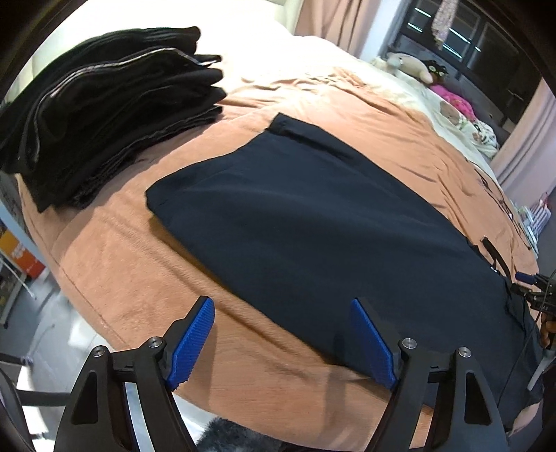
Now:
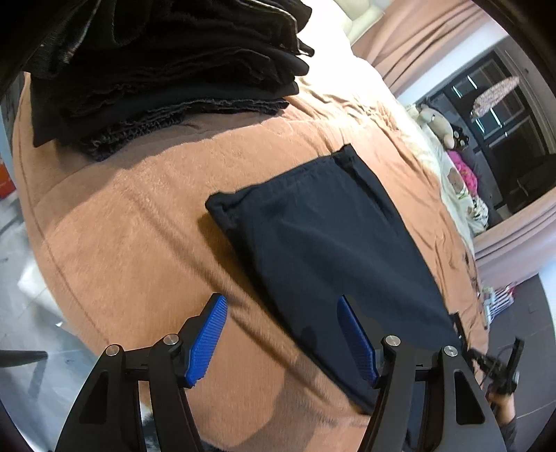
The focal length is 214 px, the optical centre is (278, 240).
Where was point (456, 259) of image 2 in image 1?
[469, 185]
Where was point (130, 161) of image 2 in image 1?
[103, 200]
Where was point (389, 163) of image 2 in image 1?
[357, 116]
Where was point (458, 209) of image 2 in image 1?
[461, 139]
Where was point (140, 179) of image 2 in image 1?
[110, 209]
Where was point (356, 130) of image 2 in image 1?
[312, 101]
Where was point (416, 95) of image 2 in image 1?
[375, 47]
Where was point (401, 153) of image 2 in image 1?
[373, 104]
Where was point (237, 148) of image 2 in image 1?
[179, 160]
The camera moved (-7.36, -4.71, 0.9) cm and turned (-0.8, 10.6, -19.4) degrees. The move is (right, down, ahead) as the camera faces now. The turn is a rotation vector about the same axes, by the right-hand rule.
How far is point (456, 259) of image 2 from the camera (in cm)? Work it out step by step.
Same point in image 1: (469, 185)
Lens distortion: too large to triangulate
Estimated depth: about 50.0 cm
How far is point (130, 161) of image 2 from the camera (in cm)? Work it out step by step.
Same point in image 1: (103, 200)
Lens distortion: too large to triangulate
Estimated depth: about 11.2 cm
